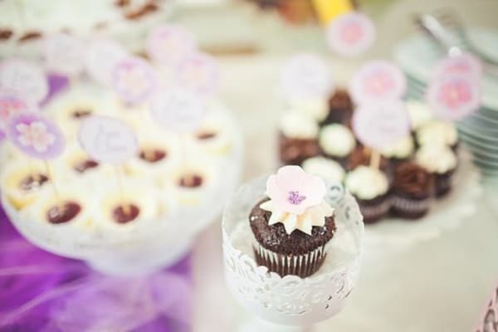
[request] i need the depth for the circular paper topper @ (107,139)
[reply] 0.746 m.
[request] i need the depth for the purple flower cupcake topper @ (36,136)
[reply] 0.740 m.
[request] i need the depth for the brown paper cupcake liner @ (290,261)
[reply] 0.658 m.
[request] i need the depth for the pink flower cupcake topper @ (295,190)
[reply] 0.644 m.
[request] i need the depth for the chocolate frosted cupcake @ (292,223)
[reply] 0.641 m.
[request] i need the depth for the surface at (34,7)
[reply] 0.856 m.
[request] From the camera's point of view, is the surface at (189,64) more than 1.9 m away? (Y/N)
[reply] N.
